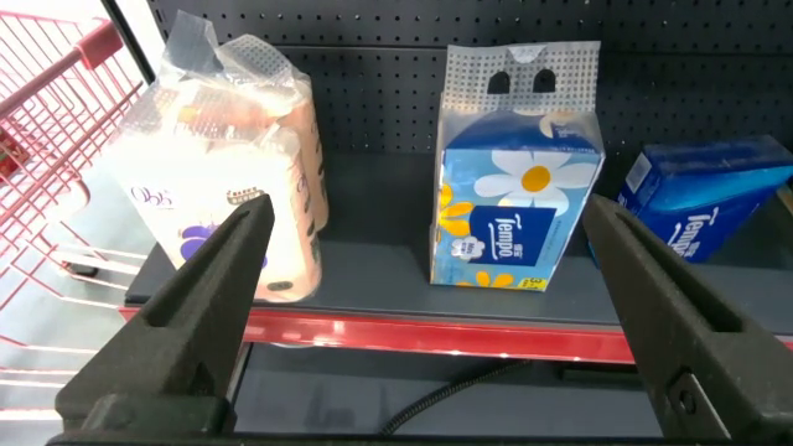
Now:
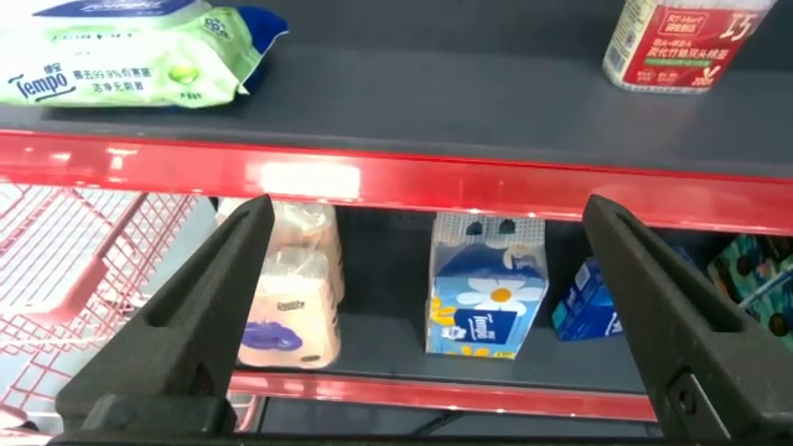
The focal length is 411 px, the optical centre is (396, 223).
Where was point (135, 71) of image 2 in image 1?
out of view
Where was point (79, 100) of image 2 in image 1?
out of view
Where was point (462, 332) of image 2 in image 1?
[480, 247]
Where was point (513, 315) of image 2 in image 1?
[550, 215]
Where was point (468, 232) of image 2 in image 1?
[491, 89]
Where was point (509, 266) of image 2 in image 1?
[549, 135]
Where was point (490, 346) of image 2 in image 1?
[514, 269]
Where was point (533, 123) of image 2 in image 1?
out of view
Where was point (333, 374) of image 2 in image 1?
[310, 309]
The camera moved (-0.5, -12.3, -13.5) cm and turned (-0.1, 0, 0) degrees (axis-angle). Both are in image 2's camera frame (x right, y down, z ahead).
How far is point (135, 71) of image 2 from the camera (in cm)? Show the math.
Match in image 1: out of view, so can't triangulate
Depth ~ 27.6 cm
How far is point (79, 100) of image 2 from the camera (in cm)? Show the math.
Match in image 1: out of view, so can't triangulate
Depth ~ 28.8 cm
